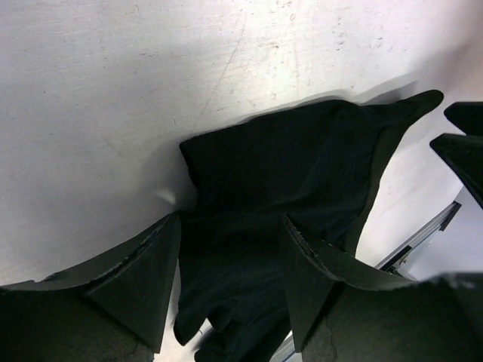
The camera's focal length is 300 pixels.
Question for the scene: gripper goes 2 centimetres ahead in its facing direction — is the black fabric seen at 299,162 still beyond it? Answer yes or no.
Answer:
Yes
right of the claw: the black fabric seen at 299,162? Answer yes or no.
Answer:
Yes
